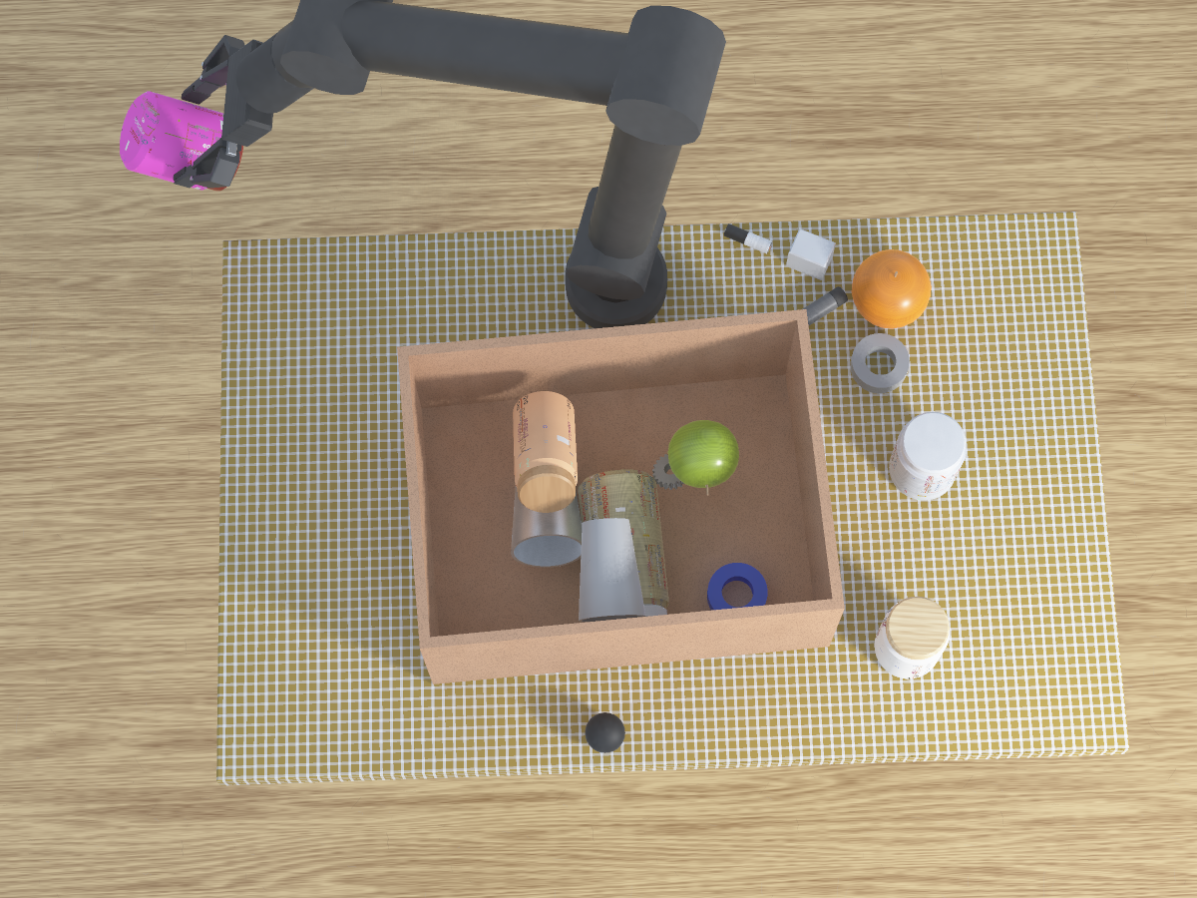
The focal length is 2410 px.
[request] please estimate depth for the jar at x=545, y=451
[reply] Around 2.33 meters.
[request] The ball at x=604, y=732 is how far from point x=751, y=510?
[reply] Around 0.28 meters.
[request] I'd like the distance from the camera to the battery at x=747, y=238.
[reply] Around 2.54 meters.
